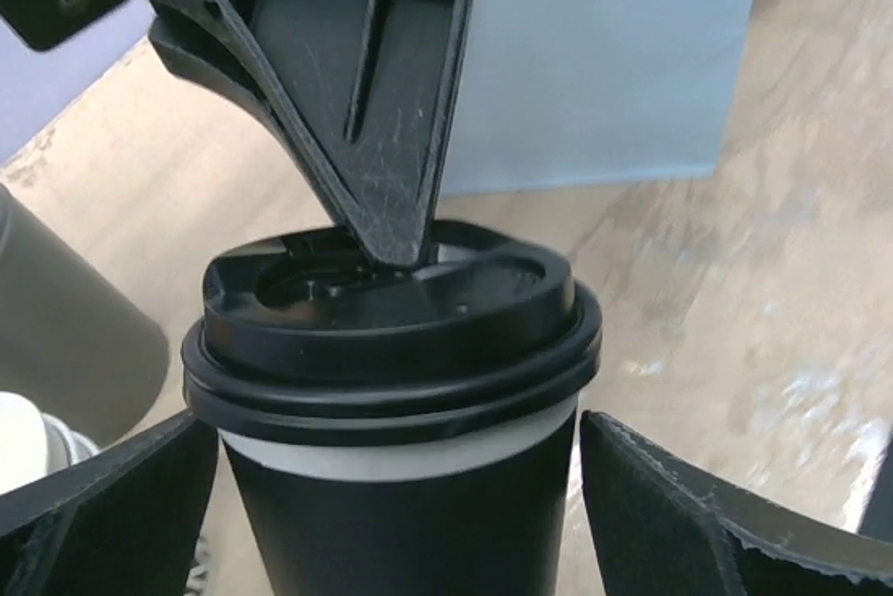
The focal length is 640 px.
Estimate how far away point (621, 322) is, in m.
0.357
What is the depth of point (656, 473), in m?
0.102
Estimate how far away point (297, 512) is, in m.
0.113
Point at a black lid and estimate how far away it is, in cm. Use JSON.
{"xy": [317, 343], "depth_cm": 10.2}
